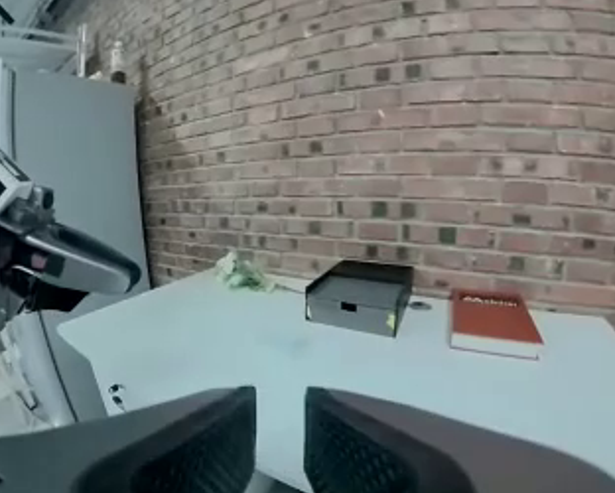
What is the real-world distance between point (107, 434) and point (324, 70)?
0.91 metres

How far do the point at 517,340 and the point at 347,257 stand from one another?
19.39 inches

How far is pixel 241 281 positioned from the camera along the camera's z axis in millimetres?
831

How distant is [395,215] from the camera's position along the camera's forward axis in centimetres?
77.7

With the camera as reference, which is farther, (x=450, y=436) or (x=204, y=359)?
(x=204, y=359)

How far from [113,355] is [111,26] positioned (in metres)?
1.68

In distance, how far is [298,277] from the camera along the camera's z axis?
0.95m

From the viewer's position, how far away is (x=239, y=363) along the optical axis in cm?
49.7

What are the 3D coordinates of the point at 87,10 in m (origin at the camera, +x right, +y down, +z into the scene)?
(-1.326, -1.467, 1.262)

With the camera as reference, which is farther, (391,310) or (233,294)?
(233,294)

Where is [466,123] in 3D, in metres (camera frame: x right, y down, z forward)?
(0.385, -0.295, 0.649)

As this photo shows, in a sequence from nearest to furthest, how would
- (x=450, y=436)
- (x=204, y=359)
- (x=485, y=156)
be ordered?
(x=450, y=436)
(x=204, y=359)
(x=485, y=156)

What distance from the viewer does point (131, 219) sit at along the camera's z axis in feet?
3.73

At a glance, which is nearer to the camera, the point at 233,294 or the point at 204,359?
the point at 204,359

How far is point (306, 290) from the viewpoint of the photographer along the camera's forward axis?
2.133ft

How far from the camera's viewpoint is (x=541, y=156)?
586mm

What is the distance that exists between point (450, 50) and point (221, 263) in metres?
0.83

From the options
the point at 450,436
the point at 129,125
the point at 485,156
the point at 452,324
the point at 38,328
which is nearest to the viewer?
the point at 450,436

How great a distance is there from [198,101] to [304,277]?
29.74 inches

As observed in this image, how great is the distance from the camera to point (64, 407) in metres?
0.88

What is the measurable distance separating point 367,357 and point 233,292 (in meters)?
0.45

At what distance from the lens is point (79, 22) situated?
1323 millimetres

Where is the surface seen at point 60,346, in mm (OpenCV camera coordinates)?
(-910, 373, 865)
